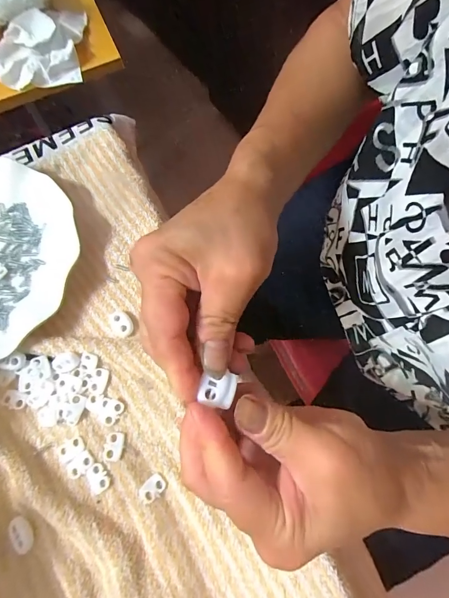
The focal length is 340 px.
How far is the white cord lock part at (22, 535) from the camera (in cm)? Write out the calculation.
Edge pixels: (15, 516), (27, 553)
Actual size ≈ 2.6 cm
Size in pixels = √((27 − 15)² + (553 − 516)²) = 39 px
Distance = focal length × actual size ÷ size in pixels = 340 × 2.6 ÷ 39 = 22.7 cm
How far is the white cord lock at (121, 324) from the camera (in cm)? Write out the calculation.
Edge pixels: (121, 311), (121, 338)
Actual size ≈ 2.2 cm
Size in pixels = 338 − 311 = 27 px
Distance = focal length × actual size ÷ size in pixels = 340 × 2.2 ÷ 27 = 27.7 cm
